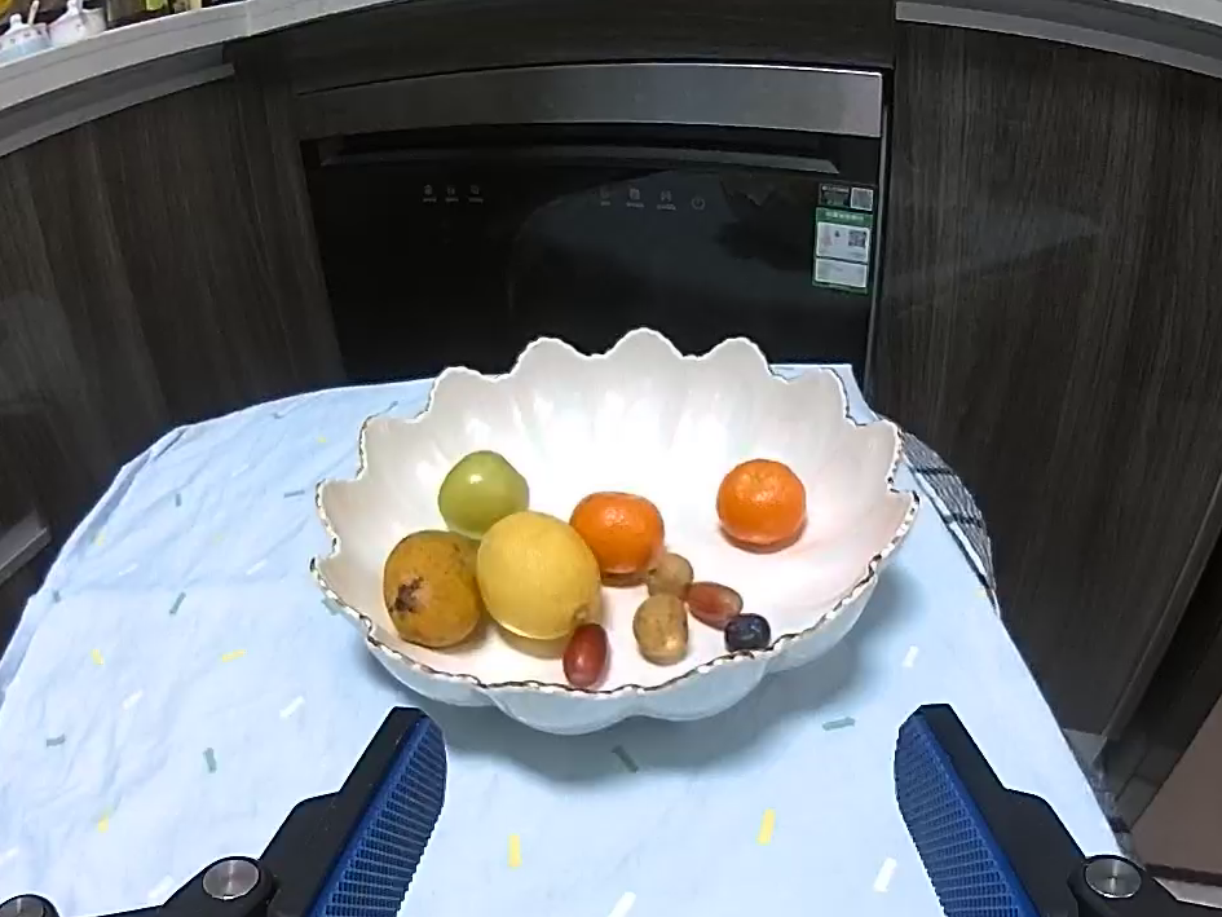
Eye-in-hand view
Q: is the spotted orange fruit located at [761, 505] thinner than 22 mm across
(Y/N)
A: N
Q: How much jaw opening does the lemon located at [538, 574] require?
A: Maybe 54 mm.
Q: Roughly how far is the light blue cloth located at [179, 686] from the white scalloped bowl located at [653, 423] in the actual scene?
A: They're about 308 mm apart.
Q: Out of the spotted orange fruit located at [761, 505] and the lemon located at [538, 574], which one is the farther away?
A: It's the spotted orange fruit.
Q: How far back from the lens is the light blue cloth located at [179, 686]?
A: 344 mm or so.
